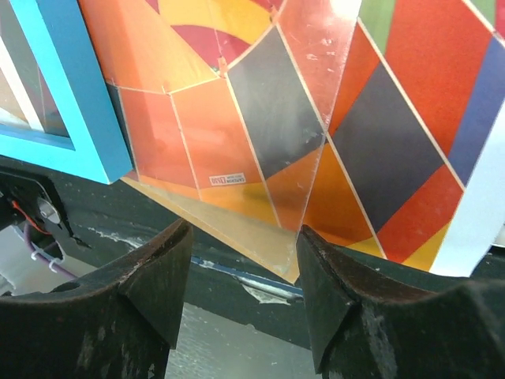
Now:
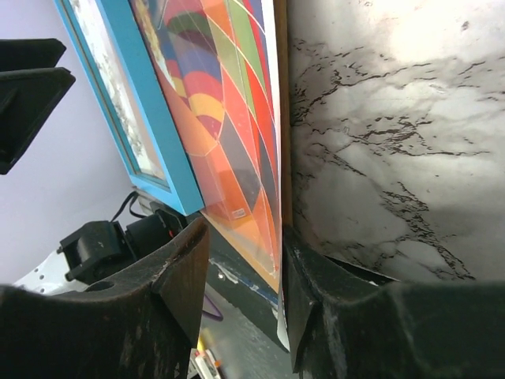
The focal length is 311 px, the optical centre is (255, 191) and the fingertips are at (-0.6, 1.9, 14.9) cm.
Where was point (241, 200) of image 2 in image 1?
[244, 163]
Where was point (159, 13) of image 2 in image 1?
out of view
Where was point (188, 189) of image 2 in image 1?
[112, 144]
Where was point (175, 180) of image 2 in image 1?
[94, 130]
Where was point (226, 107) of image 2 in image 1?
[279, 20]
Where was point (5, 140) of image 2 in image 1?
out of view
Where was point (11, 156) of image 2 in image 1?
out of view
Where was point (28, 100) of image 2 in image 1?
out of view
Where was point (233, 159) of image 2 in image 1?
[255, 104]
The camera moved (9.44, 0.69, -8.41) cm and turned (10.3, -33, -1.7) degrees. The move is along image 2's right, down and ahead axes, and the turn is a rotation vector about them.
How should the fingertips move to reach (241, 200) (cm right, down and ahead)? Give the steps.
Same point in image 1: (244, 163)
Lens distortion: small
Without the rotation = (244, 163) rotated by (-10.3, 33, 1.7) degrees = (442, 223)
Disparity in x = 442 - 241 = 201 px
Pixels from centre = 442 - 255 = 187 px
Depth = (focal length * move right - pixels from centre * move ahead) / disparity = (311 * 9.44 - 187 * (-8.41)) / 201 = (2935.84 - (-1572.67)) / 201 = 4508.51 / 201 = 22.4 cm
Right of the camera = (x - centre x) * depth / focal length = (241 - 255) * 22.4 / 311 = -1.0 cm
Down from the camera = (y - centre y) * depth / focal length = (200 - 191) * 22.4 / 311 = 0.6 cm
From the fingertips = (right, down, depth) - fingertips = (-1.0, 0.6, 22.4) - (-0.6, 1.9, 14.9) = (-0.4, -1.3, 7.5) cm
Between the fingers? no
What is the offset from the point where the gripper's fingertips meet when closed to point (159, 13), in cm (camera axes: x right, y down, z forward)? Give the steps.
Same point in image 1: out of view, so can't triangulate
Depth by eye: about 20.6 cm
Right of the camera: about -6.4 cm
Down from the camera: about -12.0 cm
From the fingertips = (right, down, depth) - fingertips = (-6.4, -12.0, 20.6) - (-0.6, 1.9, 14.9) = (-5.8, -13.9, 5.7) cm
Between the fingers? no
